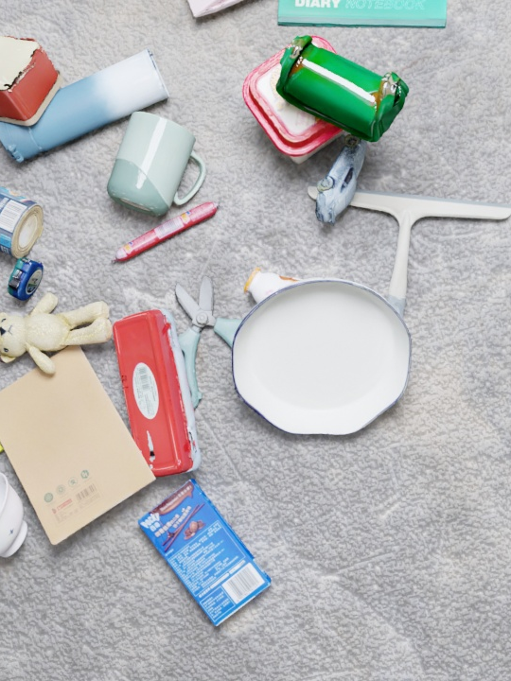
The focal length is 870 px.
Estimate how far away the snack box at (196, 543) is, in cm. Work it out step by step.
Edges: (163, 500), (243, 605)
True size ~ 15.9 cm
Size in pixels = sqrt((243 - 163)**2 + (605 - 500)**2) = 132 px
Distance = focal length * true size / size in pixels = 870 * 15.9 / 132 = 104.8 cm
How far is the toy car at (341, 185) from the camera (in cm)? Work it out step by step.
Edges: (362, 140), (319, 220)
True size ~ 10.9 cm
Size in pixels = sqrt((362 - 319)**2 + (220 - 140)**2) = 91 px
Distance = focal length * true size / size in pixels = 870 * 10.9 / 91 = 104.2 cm
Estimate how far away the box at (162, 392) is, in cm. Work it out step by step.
Edges: (142, 311), (174, 474)
True size ~ 20.1 cm
Size in pixels = sqrt((174 - 142)**2 + (474 - 311)**2) = 166 px
Distance = focal length * true size / size in pixels = 870 * 20.1 / 166 = 105.3 cm
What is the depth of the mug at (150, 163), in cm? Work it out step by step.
Edges: (176, 123), (144, 212)
True size ~ 11.6 cm
Size in pixels = sqrt((176 - 144)**2 + (212 - 123)**2) = 95 px
Distance = focal length * true size / size in pixels = 870 * 11.6 / 95 = 106.2 cm
